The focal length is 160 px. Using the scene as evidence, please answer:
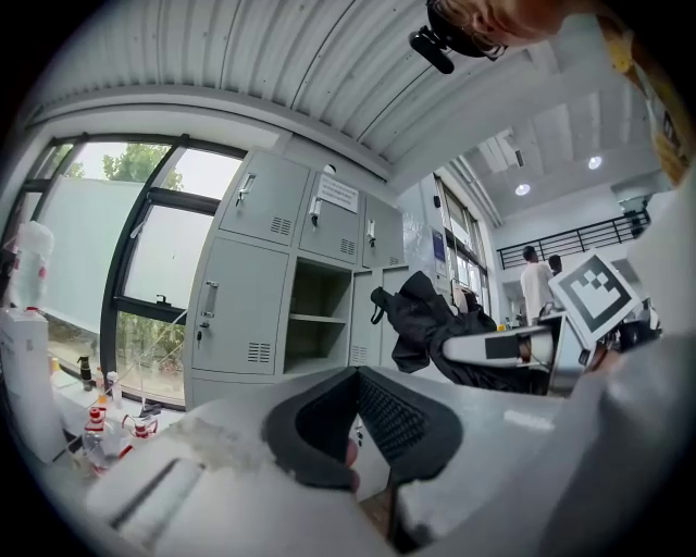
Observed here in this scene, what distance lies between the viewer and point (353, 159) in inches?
55.54

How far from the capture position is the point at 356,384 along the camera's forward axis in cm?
9.7

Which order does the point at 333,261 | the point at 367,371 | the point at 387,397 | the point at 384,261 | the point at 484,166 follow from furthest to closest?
the point at 484,166, the point at 384,261, the point at 333,261, the point at 367,371, the point at 387,397

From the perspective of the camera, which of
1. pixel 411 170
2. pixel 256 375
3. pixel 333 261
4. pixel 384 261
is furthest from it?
pixel 411 170

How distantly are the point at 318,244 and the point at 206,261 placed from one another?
400 mm

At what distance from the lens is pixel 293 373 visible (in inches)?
20.87

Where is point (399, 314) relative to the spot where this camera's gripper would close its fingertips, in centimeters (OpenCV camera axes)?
(5.4, -0.9, 9.2)

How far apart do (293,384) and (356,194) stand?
2.868 ft

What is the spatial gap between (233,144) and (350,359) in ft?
6.656

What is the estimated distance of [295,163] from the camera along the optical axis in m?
0.636

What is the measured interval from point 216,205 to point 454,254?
10.698 feet

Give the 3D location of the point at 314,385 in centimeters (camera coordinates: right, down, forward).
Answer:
(-1.9, 5.6, 7.8)

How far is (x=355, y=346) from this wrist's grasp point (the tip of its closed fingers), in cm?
54.8

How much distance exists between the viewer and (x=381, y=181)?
1600mm

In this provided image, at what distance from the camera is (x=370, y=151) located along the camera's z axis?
144.7 cm

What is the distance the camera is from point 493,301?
331.7cm

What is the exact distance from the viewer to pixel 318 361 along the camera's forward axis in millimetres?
743

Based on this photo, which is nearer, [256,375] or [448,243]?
[256,375]

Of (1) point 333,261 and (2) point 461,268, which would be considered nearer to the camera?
(1) point 333,261

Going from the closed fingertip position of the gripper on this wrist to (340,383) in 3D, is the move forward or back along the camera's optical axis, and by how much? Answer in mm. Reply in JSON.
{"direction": "back", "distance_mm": 25}

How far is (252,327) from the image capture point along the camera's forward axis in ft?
1.518

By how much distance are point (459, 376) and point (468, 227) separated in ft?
15.389

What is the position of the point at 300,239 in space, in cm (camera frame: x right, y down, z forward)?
(-19.0, -15.4, 60.0)

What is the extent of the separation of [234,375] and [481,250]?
5.269 meters

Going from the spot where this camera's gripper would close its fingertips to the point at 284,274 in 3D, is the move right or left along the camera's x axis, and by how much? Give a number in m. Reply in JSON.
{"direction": "left", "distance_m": 0.238}

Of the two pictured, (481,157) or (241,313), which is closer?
(241,313)

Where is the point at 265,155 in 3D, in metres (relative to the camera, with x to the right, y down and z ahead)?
(-0.370, -0.548, 0.568)
